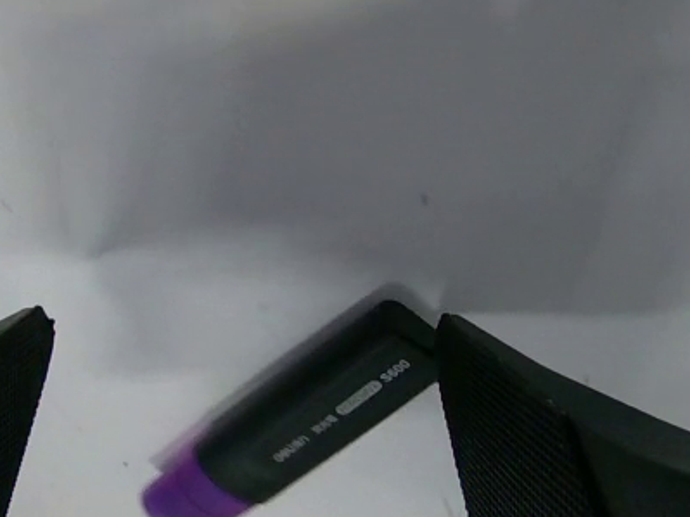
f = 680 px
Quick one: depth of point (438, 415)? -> 18.3 centimetres
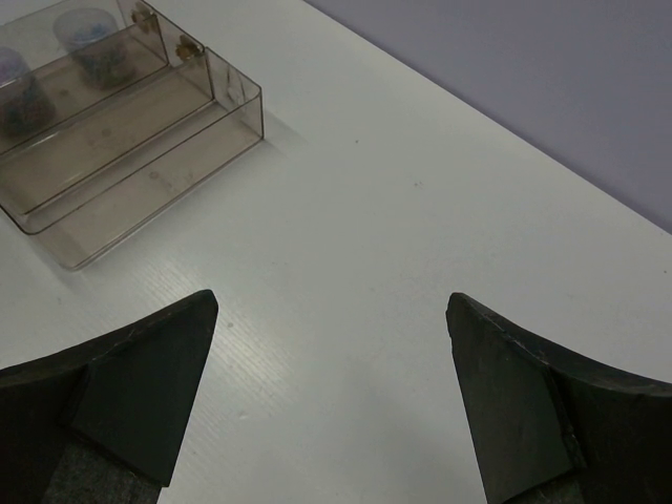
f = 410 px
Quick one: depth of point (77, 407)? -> 7.4 centimetres
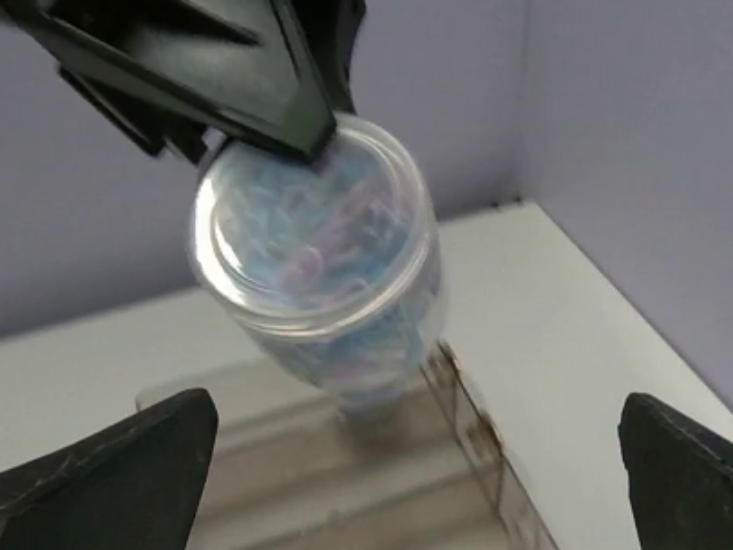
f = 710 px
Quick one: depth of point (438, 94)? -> 73.3 centimetres
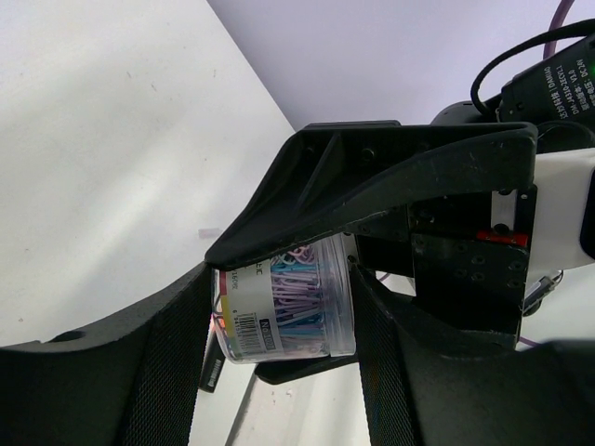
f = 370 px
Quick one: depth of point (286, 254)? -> 13.3 centimetres
